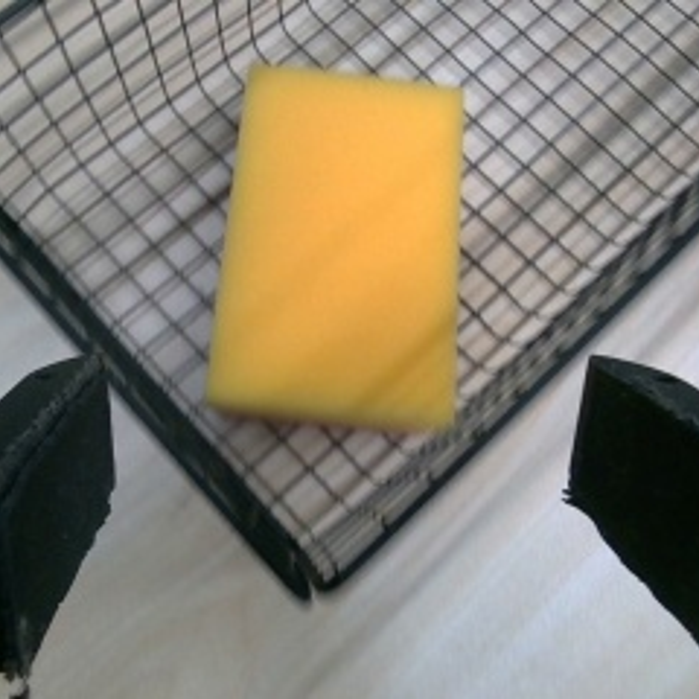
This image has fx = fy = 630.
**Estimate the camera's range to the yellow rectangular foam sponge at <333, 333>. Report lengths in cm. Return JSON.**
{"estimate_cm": 17.5}

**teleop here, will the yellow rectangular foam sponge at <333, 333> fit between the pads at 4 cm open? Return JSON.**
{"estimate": false}

